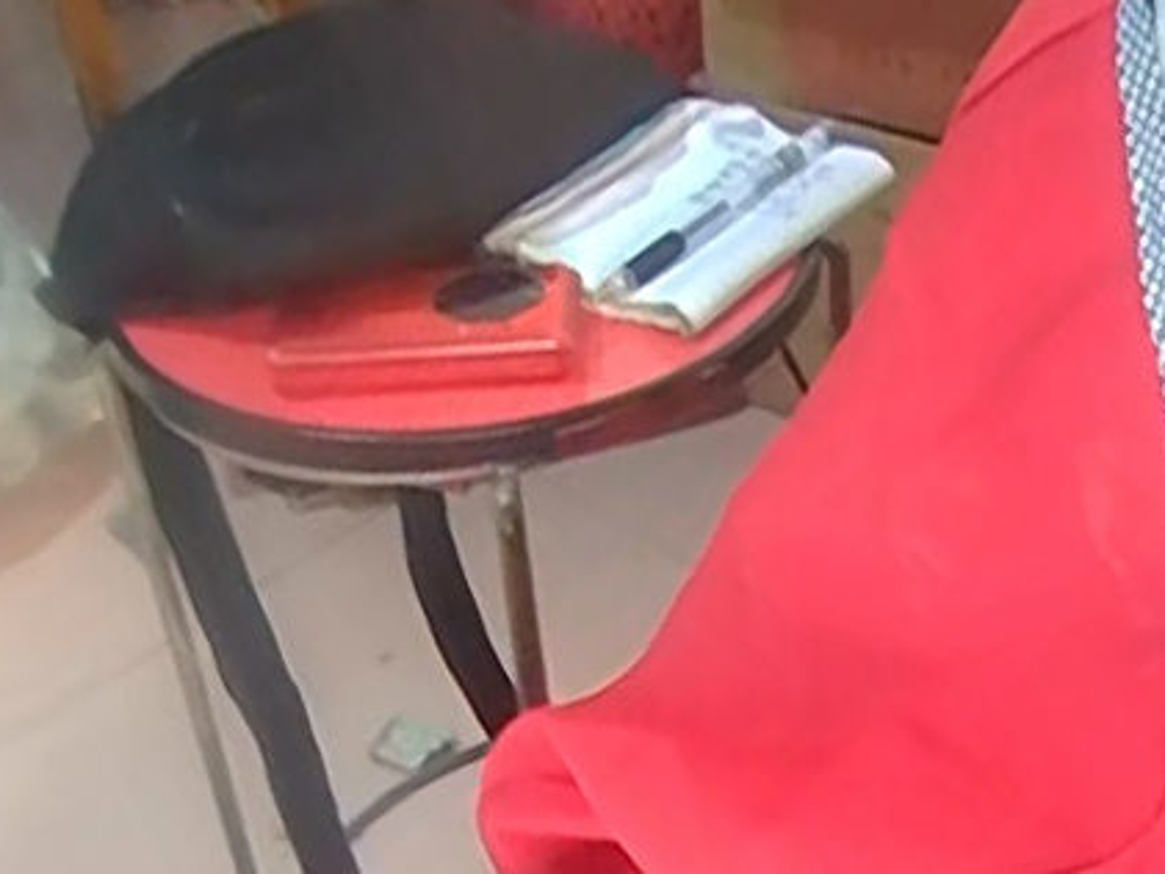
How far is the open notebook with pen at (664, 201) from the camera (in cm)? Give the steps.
Opposite edges: (482, 243), (894, 170)
True size across the view ≈ 17.0 cm
Size in the image = √((894 - 482)² + (243 - 170)²) = 418 px
Focal length ≈ 1630 px
Distance = focal length · true size / size in the image = 1630 · 17.0 / 418 = 66.3 cm
